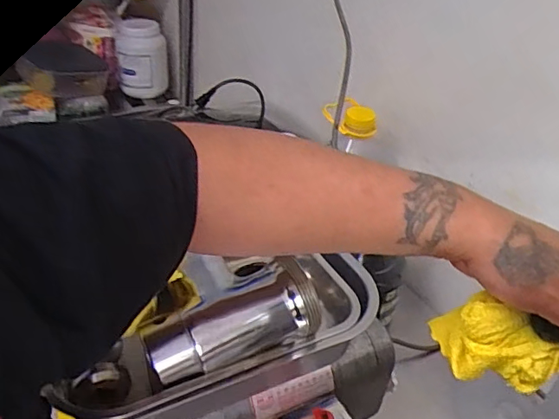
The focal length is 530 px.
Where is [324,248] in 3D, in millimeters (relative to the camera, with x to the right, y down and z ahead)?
(34, 30, 399)

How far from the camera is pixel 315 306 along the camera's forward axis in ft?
1.668

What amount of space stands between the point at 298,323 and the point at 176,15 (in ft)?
4.774

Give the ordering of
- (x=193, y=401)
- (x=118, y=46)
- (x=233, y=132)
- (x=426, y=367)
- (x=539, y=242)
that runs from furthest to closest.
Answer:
1. (x=118, y=46)
2. (x=426, y=367)
3. (x=193, y=401)
4. (x=233, y=132)
5. (x=539, y=242)

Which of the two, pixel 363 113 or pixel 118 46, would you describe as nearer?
pixel 363 113

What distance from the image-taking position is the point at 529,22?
78.9 cm

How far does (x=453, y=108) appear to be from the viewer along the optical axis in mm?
994

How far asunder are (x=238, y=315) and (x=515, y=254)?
0.807 feet

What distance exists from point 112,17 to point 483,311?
1549mm

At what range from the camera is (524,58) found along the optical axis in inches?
33.67

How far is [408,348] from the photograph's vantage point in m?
0.893

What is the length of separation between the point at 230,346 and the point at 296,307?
0.071 m

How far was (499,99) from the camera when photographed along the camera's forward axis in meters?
0.937

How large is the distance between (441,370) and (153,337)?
51.1 cm

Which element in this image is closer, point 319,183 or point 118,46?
point 319,183

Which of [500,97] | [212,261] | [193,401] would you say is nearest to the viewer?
[193,401]

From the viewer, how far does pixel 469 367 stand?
39.5 cm

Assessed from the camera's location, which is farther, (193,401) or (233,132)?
(193,401)

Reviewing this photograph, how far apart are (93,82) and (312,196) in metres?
1.512

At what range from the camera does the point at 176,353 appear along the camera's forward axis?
46.2 cm

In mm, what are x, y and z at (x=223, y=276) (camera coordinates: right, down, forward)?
(-54, 65, 510)

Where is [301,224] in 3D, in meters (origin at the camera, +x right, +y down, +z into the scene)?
(0.016, 0.011, 0.382)

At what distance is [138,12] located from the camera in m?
1.732
